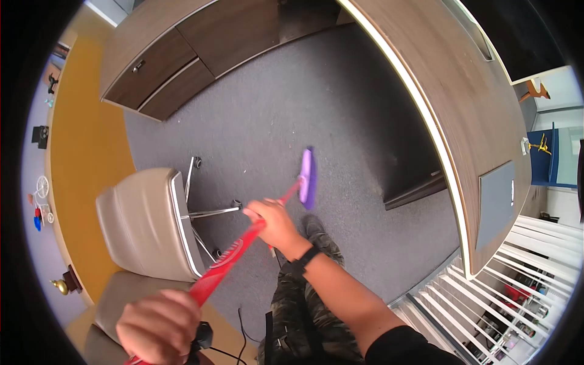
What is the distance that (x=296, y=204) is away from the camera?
3.430 feet

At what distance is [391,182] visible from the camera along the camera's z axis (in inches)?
43.93

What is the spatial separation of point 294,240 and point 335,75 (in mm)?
1064

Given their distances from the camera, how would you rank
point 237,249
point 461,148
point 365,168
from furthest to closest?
point 365,168 → point 461,148 → point 237,249

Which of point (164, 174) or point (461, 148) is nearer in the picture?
point (461, 148)

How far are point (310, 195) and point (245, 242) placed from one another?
0.789 metres

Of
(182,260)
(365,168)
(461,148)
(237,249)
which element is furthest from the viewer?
(365,168)

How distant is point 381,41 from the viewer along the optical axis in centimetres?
32.9

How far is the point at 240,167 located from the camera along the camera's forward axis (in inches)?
39.95

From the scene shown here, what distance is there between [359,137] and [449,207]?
3.317 ft

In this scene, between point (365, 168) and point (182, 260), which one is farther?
point (365, 168)

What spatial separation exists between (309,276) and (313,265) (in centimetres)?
2.4

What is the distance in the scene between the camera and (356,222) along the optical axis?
1.109m

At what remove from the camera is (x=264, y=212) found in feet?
1.194

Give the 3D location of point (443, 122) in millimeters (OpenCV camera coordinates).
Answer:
(323, -139, 344)

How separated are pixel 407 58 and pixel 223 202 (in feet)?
3.517

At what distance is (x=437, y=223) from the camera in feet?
3.961

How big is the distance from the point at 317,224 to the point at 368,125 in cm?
69.3

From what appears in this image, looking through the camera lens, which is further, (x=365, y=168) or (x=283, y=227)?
(x=365, y=168)

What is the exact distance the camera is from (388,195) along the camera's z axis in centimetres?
112.8

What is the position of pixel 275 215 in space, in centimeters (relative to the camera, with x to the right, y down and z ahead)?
(-6.2, 6.8, 35.8)

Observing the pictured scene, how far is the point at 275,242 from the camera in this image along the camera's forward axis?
356 mm

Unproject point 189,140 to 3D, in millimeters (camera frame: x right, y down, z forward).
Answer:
(-743, -257, 985)
